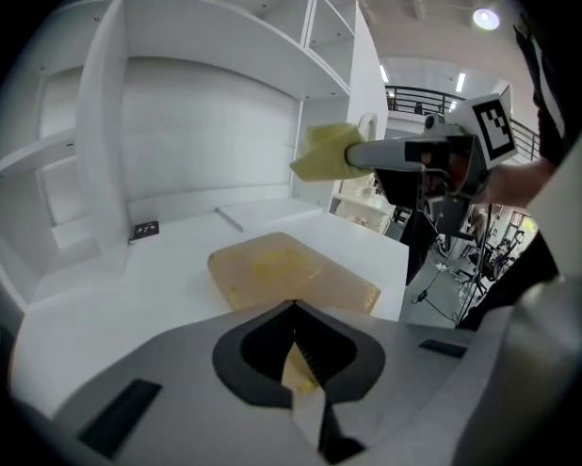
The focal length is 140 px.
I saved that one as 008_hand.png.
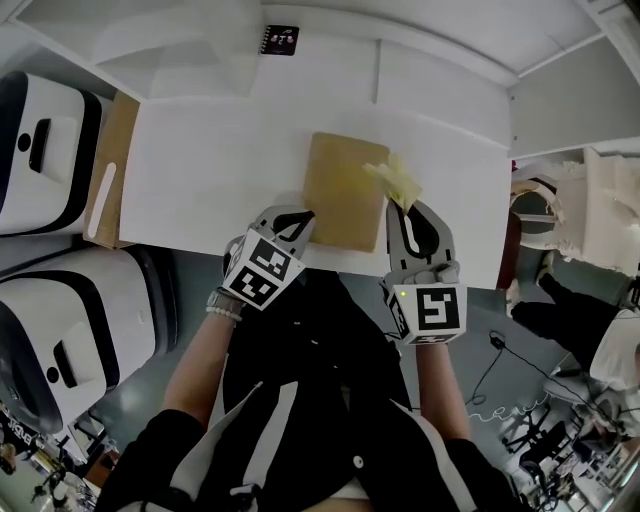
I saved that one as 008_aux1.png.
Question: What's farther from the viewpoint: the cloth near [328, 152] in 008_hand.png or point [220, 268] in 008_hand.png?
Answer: My answer is point [220, 268] in 008_hand.png.

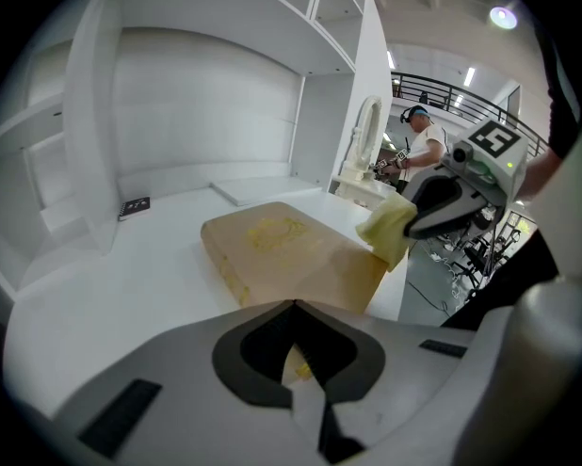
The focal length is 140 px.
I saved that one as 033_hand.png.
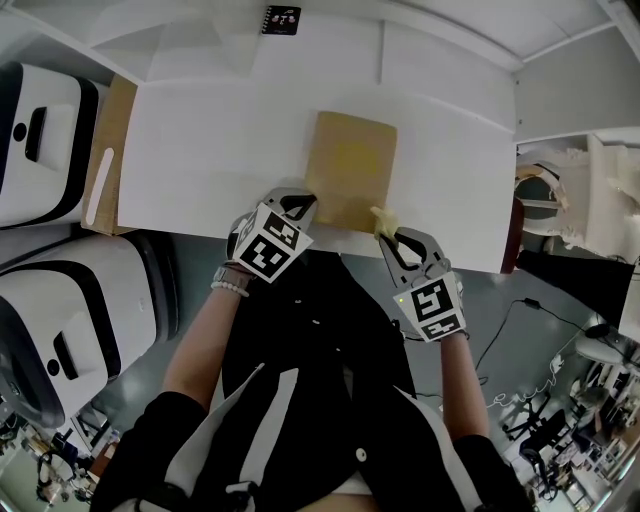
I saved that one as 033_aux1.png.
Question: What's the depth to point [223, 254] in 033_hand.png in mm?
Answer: Approximately 153 mm.

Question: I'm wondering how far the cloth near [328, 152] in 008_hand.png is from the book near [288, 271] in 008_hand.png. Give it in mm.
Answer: Around 163 mm, point to point.

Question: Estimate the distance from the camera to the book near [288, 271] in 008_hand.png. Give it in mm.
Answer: Its depth is about 201 mm.

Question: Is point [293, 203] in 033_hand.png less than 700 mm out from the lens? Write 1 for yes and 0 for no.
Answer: 1

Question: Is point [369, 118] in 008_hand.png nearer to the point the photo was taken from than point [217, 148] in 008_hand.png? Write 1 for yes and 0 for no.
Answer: 0

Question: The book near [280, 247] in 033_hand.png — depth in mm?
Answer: Roughly 174 mm from the viewpoint.

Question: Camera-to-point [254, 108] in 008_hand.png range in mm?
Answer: 439 mm.

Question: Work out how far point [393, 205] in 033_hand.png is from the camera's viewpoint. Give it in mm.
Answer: Point [393, 205] in 033_hand.png sits about 131 mm away.

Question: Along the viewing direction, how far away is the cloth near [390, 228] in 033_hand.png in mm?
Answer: Roughly 136 mm from the viewpoint.

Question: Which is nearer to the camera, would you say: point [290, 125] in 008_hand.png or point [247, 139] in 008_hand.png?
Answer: Point [247, 139] in 008_hand.png is nearer the lens.

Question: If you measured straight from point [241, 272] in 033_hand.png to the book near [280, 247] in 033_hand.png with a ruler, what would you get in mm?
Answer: Roughly 57 mm.

